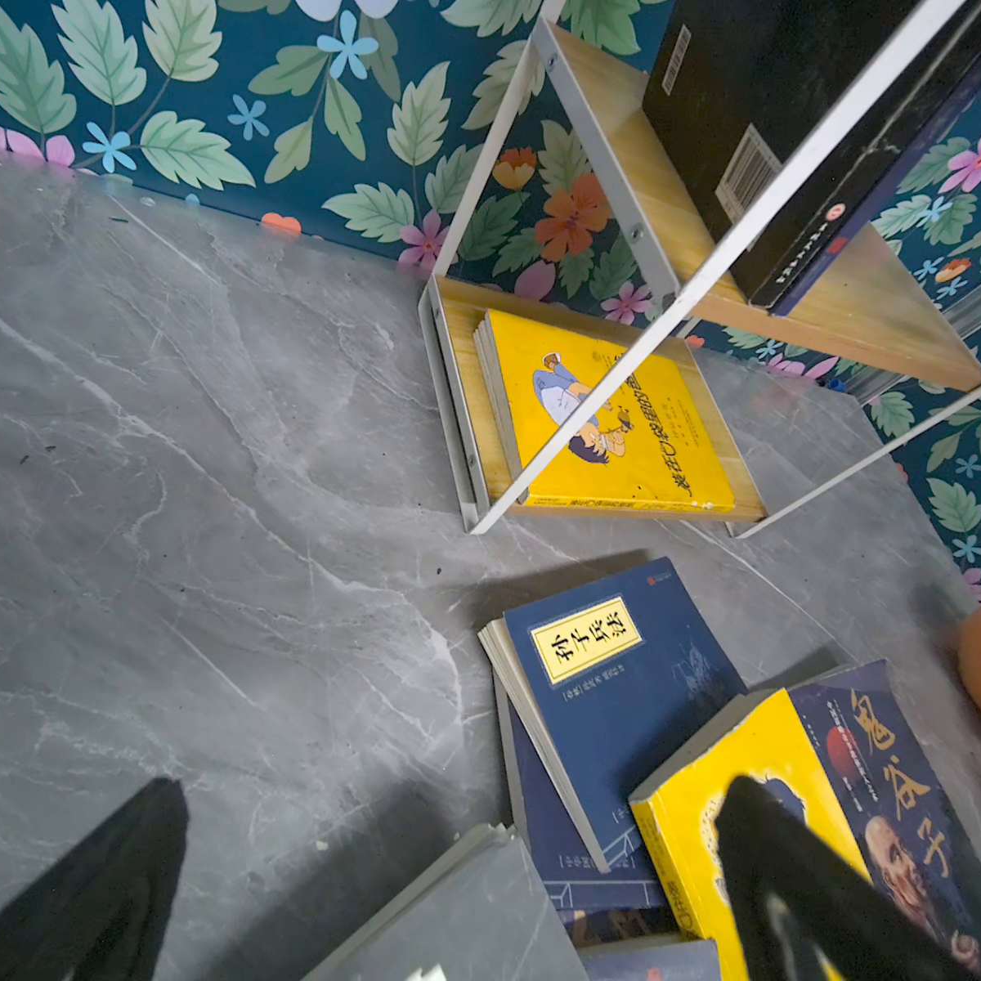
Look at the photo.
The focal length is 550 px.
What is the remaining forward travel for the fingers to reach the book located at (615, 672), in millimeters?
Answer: Roughly 197 mm.
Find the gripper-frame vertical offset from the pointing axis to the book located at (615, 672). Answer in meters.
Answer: Move 0.157 m down.
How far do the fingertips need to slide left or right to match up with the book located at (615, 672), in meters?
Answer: Best guess: 0.103 m to the right.
